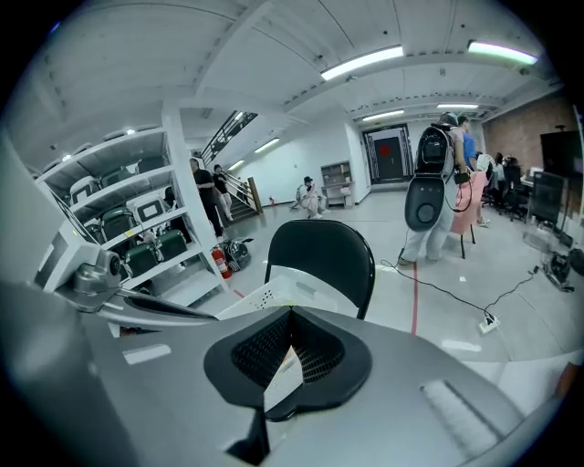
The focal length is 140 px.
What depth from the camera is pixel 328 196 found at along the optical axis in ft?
13.051

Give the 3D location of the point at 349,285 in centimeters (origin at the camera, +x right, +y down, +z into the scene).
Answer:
(14.7, 12.2, 32.5)

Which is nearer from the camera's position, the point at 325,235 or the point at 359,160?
the point at 325,235

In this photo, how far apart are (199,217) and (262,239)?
1.349m

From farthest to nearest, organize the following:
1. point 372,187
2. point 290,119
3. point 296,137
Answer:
point 372,187
point 296,137
point 290,119

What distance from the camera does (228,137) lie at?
4.226 m

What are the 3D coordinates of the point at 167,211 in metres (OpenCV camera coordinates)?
(-1.193, -0.258, 1.046)

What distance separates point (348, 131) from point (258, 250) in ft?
12.783

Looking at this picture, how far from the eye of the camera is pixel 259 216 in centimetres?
469.1

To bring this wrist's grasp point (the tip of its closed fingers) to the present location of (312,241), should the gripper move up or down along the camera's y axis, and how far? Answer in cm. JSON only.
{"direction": "up", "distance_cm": 4.3}

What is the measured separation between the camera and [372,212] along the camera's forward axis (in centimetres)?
275.2

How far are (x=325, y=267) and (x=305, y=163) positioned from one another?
14.546ft

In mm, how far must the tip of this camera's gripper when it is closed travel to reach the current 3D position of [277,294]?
414

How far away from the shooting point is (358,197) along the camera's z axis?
3.595m

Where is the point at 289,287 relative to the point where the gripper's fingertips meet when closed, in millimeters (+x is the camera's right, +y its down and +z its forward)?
(-1, 124, 368)

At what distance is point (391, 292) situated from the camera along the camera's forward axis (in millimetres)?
927

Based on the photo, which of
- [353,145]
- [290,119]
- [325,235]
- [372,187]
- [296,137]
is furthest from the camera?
[372,187]

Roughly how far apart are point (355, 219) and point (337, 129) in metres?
2.648

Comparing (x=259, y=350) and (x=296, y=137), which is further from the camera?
(x=296, y=137)

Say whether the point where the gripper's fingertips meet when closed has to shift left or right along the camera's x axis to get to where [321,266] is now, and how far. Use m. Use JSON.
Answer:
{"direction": "right", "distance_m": 0.097}

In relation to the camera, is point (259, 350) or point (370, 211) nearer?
point (259, 350)

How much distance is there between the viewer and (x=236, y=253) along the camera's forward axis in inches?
70.30

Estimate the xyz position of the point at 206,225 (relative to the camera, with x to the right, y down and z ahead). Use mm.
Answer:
(-1089, -157, 1597)

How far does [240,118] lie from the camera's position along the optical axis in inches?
141.32

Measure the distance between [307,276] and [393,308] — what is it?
2.735 ft

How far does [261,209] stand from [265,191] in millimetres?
1164

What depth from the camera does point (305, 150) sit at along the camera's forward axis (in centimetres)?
390.9
